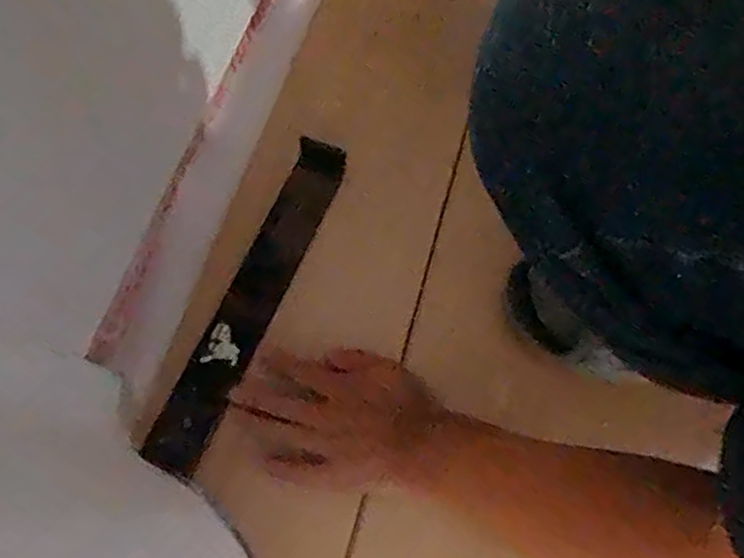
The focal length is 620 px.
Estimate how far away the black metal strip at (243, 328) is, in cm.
58.2
